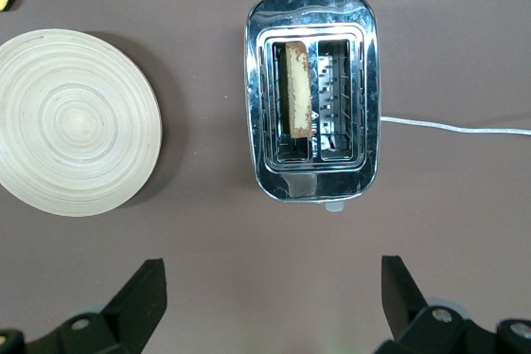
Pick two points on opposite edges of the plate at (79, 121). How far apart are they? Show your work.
Real size ≈ 29.8 cm
Edges: (77, 32), (77, 215)
Apparent size = 215 - 32 = 183 px
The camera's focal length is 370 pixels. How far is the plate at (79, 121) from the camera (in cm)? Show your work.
Depth = focal length * real size / apparent size = 370 * 29.8 / 183 = 60.3 cm
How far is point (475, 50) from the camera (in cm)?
58.6
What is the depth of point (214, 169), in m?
0.627
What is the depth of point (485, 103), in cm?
59.9
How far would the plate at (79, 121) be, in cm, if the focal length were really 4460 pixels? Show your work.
Depth = focal length * real size / apparent size = 4460 * 29.8 / 183 = 726.3 cm
